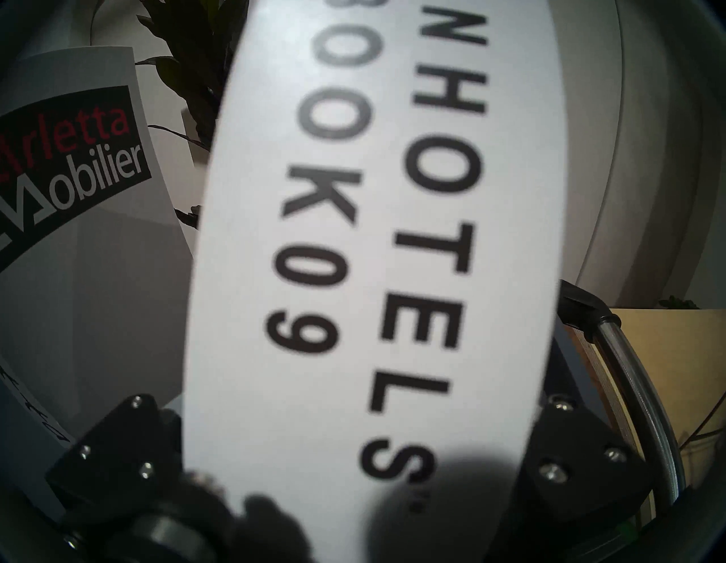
<question>Estimate the distance from the camera to the spot at pixel (145, 362). Use millimetres. No need to be exact. Number only.</question>
<answer>178</answer>
<question>Is the distance from the camera to the spot at pixel (617, 366) smaller than the distance from the camera to the spot at pixel (592, 257)? (Y/N)</question>
<answer>Y</answer>
<question>In the actual world, the spot at pixel (592, 257) is how far from the spot at pixel (145, 362)? Use millimetres. No need to be exact. Number only.</question>
<answer>1787</answer>
<question>How far into the scene is the spot at pixel (117, 346), counting from the camera? Use millimetres. No need to be exact. Number only.</question>
<answer>154</answer>
